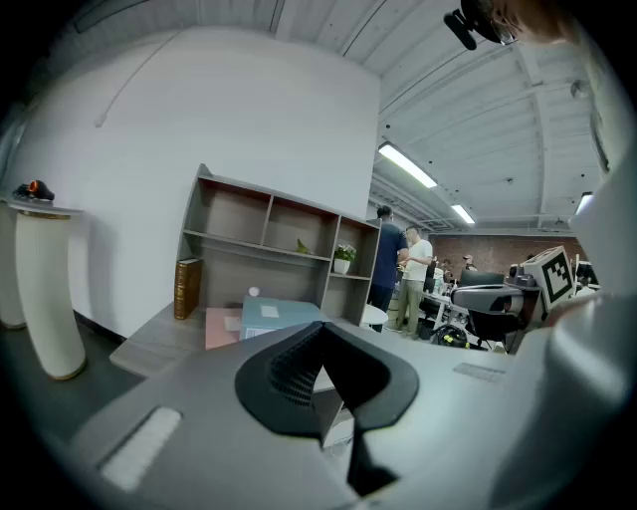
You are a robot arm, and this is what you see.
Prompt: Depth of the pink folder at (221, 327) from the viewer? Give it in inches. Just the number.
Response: 15.9

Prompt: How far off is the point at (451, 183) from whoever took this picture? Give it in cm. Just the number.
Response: 226.7

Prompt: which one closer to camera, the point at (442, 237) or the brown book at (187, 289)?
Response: brown book at (187, 289)

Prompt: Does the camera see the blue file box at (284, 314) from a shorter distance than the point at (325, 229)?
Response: Yes.

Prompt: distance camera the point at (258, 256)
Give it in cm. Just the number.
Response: 65.8

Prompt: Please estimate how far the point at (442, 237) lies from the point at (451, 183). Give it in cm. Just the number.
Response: 263.1

